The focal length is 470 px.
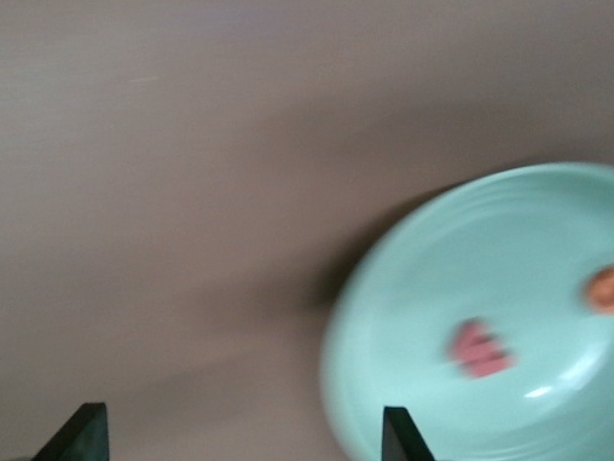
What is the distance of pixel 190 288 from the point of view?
24.5 cm

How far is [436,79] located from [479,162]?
0.046 metres

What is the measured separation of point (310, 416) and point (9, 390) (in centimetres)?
17.5

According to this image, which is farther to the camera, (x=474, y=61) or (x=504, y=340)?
(x=504, y=340)

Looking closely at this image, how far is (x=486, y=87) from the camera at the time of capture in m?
0.227

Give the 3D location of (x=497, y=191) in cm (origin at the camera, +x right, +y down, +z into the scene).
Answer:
(9.1, -1.8, 22.9)

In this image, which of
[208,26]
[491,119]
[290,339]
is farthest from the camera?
[290,339]

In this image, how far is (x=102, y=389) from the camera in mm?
258

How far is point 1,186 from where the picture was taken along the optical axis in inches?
8.76

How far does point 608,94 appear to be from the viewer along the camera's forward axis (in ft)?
0.764

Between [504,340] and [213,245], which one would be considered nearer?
[213,245]

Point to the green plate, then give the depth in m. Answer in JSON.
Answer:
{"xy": [398, 318], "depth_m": 0.249}

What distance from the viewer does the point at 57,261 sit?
0.772 ft

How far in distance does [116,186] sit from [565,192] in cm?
21.8

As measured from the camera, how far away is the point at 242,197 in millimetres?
233

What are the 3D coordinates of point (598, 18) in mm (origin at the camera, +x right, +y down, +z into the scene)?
(132, -96, 223)

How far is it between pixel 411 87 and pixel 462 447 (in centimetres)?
20.6

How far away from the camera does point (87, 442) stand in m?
0.129
